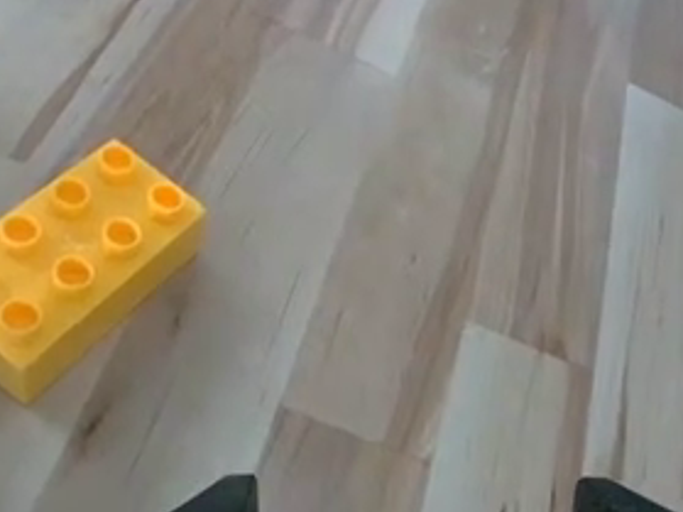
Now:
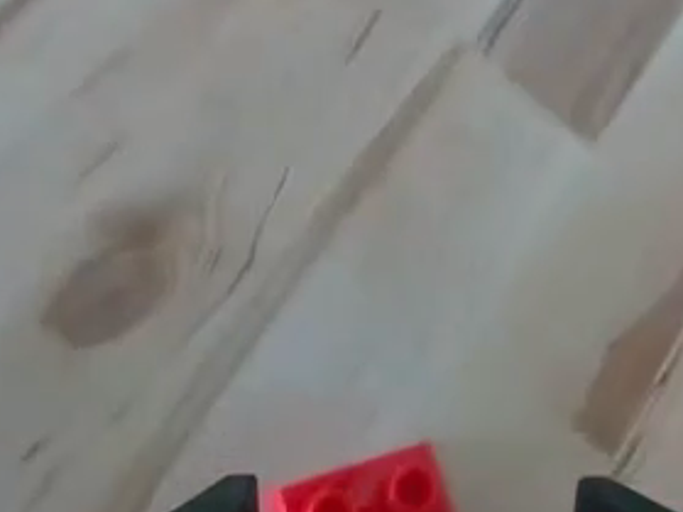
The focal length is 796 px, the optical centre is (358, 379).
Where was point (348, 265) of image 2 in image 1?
out of view
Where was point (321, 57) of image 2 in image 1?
out of view
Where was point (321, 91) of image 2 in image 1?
out of view
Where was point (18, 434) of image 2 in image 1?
out of view
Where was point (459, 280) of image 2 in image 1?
out of view
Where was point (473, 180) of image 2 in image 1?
out of view
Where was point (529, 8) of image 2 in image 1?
out of view
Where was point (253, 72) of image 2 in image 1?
out of view
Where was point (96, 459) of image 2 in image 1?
out of view
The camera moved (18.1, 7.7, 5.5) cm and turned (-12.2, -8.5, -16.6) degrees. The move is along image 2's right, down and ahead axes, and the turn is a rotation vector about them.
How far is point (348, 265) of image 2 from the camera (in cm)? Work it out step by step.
In image 1: out of view, so can't triangulate
Depth by eye: about 17.5 cm
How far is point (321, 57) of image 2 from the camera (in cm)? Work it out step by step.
In image 1: out of view, so can't triangulate
Depth by eye: about 18.2 cm
